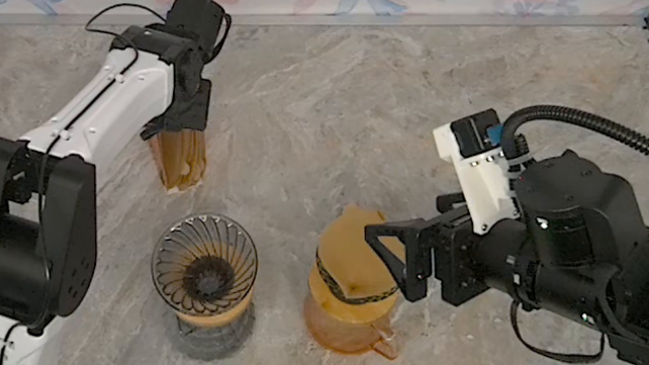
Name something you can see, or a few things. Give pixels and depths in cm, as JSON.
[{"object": "orange glass carafe", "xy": [355, 337], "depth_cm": 90.0}]
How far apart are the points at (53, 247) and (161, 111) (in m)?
0.201
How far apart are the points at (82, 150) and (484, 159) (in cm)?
31.3
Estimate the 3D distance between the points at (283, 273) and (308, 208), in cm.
10.4
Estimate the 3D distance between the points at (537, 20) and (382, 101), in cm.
34.0
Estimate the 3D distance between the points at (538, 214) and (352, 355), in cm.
46.1
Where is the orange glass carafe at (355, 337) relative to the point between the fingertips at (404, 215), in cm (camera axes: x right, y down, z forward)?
-1.9, 17.6, 20.5
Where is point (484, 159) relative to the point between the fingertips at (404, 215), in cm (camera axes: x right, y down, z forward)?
4.0, -6.1, -11.0
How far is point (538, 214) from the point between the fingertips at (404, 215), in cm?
20.5
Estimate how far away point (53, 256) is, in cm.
56.4
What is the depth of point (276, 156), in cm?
108.0
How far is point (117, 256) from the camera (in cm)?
97.8
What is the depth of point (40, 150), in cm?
58.2
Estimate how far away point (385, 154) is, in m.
1.083
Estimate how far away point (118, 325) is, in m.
0.915
